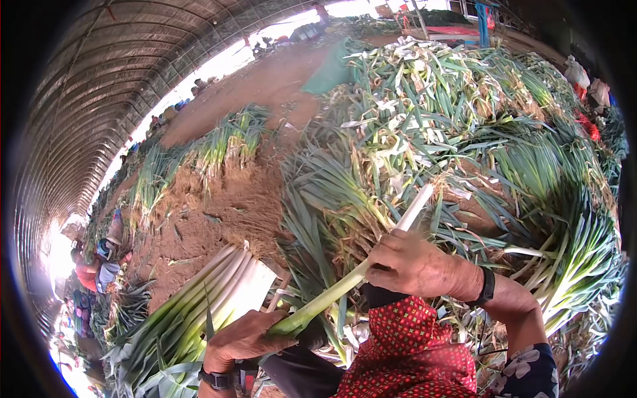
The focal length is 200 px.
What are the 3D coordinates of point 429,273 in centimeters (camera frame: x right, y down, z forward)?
(13.7, 8.8, 23.0)

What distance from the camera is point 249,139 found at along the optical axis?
180.8 cm

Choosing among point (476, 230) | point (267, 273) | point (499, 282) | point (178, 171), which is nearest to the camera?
point (499, 282)

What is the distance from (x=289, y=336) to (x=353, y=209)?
73.1cm

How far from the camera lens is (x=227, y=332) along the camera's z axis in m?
0.233

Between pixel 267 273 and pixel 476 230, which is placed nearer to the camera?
pixel 267 273

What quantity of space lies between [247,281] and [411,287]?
599mm

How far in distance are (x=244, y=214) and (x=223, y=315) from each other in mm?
946

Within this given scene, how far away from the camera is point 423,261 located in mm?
235

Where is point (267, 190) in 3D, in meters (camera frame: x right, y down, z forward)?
(-0.430, -0.115, 1.491)

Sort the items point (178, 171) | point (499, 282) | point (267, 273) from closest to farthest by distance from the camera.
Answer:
point (499, 282), point (267, 273), point (178, 171)

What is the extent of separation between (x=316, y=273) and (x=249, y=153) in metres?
1.284

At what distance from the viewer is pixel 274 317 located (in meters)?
0.276

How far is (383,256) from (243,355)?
24.7 centimetres

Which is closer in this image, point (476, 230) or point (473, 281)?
point (473, 281)

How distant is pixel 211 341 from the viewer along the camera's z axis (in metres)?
0.220

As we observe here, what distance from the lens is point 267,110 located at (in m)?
2.275

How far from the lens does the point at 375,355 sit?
0.378 meters

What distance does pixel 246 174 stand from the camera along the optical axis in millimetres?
1576

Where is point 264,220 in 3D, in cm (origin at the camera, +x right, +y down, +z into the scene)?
(-40.1, 10.0, 132.0)

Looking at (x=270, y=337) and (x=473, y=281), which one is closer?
(x=473, y=281)

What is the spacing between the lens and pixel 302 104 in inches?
87.24

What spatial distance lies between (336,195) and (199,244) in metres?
1.229
